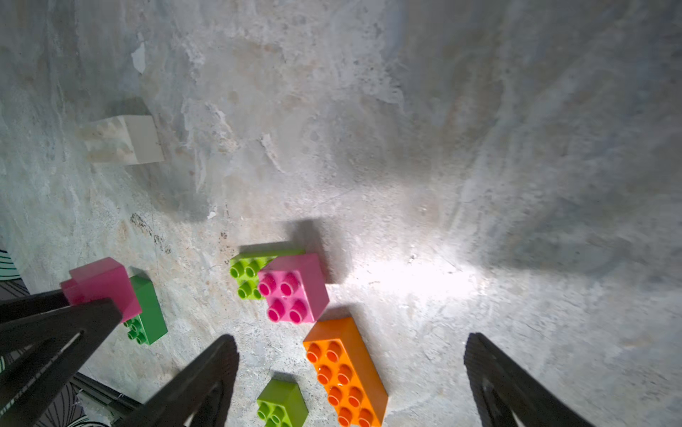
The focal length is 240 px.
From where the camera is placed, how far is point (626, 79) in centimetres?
8.4

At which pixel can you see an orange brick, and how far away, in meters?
(347,370), 0.151 meters

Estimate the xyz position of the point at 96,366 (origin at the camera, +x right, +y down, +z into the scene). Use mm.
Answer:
(-433, 251, 414)

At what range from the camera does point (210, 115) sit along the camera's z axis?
0.164 m

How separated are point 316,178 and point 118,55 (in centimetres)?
18.4

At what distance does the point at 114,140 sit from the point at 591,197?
0.938 feet

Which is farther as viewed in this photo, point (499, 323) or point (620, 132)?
point (499, 323)

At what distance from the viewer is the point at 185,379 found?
2.89 inches

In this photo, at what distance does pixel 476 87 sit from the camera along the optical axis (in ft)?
0.332

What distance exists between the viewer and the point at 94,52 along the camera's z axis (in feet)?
0.628

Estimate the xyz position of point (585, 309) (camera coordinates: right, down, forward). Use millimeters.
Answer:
(107, 42, 108)

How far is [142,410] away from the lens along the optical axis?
0.206 feet

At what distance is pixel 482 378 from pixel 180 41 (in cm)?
23.4

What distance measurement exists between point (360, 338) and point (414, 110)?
0.447 feet

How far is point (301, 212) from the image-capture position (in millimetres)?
155

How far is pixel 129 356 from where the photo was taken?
343 millimetres

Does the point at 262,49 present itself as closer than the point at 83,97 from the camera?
Yes

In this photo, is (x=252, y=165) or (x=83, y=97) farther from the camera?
(x=83, y=97)
